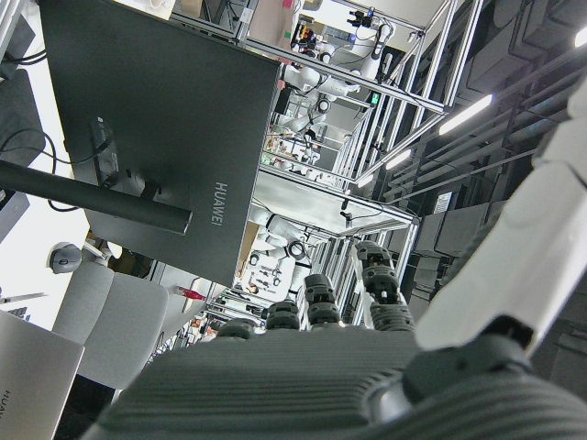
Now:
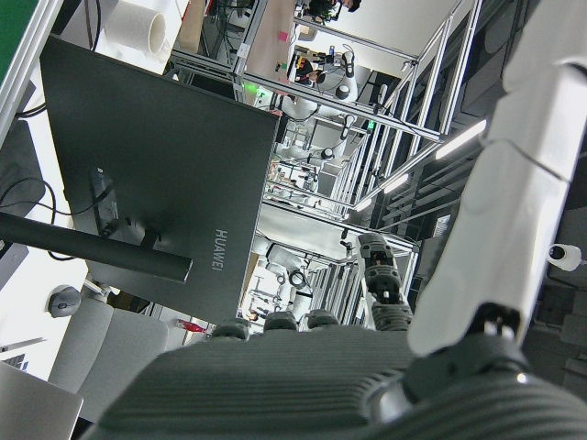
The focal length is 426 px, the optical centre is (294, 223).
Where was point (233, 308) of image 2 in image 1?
[232, 265]
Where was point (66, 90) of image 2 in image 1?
[65, 33]
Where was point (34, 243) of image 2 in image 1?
[34, 191]
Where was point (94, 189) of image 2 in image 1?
[95, 139]
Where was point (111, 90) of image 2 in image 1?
[111, 33]
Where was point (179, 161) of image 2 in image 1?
[179, 110]
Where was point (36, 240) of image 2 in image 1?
[36, 189]
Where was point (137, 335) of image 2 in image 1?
[137, 299]
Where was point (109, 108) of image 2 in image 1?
[109, 53]
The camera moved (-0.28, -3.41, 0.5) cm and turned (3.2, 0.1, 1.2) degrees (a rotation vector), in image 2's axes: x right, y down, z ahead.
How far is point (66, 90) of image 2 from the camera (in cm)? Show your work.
Same point in image 1: (65, 33)
Lens distortion: small
With the camera's turn undone = (65, 33) rotated by (-3.2, -0.1, -1.2) degrees = (66, 65)
Parallax in y = 65 - 90 = -25 px
Pixels from centre = 65 - 223 = -158 px
Depth = (focal length * move down - pixels from centre * move ahead) / parallax = (426 * (-3.41) - (-158) * 0.5) / (-25) = (-1452.66 - (-79)) / (-25) = -1373.66 / (-25) = 54.9 cm
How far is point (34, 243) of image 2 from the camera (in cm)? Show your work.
Same point in image 1: (34, 191)
Lens distortion: small
With the camera's turn undone = (34, 191) rotated by (-3.2, -0.1, -1.2) degrees = (33, 220)
Parallax in y = 220 - 243 = -23 px
Pixels from centre = 220 - 223 = -3 px
Depth = (focal length * move down - pixels from centre * move ahead) / parallax = (426 * (-3.41) - (-3) * 0.5) / (-23) = (-1452.66 - (-1.5)) / (-23) = -1451.16 / (-23) = 63.1 cm
